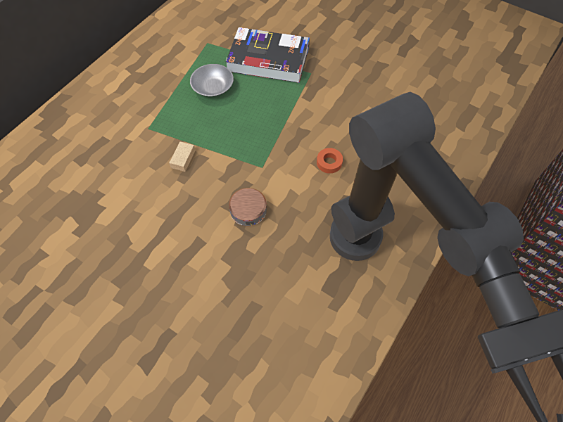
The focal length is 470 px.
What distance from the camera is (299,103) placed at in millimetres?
1248

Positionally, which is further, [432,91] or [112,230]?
[432,91]

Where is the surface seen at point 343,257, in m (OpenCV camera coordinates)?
(0.134, 0.100, 1.028)

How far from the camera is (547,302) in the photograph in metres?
1.893

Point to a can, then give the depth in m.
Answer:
[248,207], 1.055 m

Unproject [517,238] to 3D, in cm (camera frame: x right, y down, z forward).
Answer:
(36.6, 4.3, 73.1)

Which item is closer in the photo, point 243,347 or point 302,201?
point 243,347

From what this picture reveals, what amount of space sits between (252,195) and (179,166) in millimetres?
201

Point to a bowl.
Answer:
(211, 80)

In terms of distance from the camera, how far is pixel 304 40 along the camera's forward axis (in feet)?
4.301

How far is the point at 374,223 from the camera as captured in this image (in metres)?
0.920

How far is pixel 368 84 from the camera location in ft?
4.195

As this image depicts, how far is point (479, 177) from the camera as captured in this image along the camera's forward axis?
113.0 centimetres

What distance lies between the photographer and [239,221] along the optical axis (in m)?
1.055

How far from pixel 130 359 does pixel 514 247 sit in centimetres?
73.0

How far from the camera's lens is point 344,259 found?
1.030m

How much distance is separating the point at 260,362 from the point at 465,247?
1.486 feet

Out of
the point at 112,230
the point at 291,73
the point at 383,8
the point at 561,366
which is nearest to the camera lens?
the point at 561,366

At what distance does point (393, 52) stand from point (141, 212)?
0.823 m
